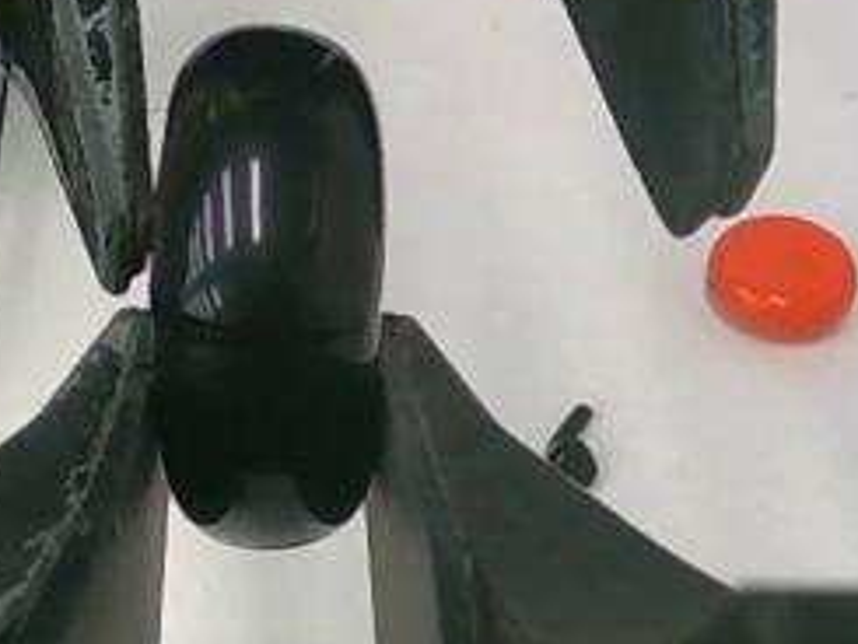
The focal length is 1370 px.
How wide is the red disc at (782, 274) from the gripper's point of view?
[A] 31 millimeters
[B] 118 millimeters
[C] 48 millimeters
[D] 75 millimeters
C
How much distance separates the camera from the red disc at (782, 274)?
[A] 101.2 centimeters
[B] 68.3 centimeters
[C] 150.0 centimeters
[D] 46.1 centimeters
D
